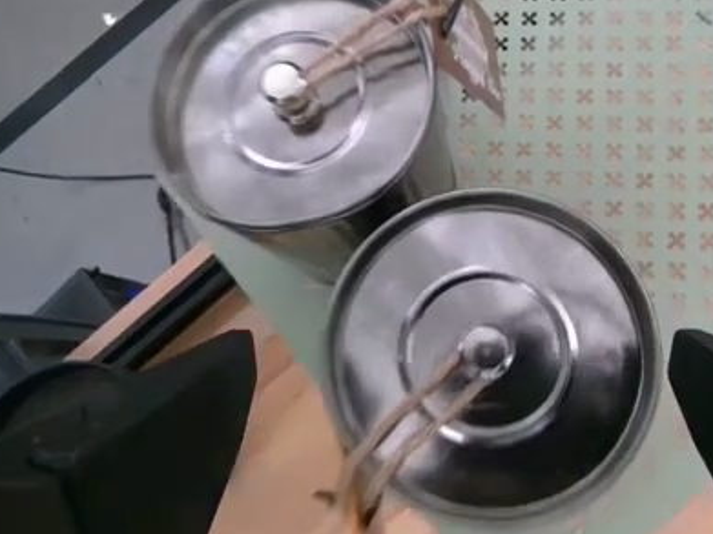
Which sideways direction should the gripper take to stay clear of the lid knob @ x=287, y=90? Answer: right
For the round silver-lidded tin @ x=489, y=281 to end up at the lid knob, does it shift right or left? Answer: left
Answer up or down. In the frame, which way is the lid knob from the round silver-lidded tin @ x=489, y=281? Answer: up
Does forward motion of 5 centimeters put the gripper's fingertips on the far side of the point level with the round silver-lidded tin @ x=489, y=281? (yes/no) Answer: Yes
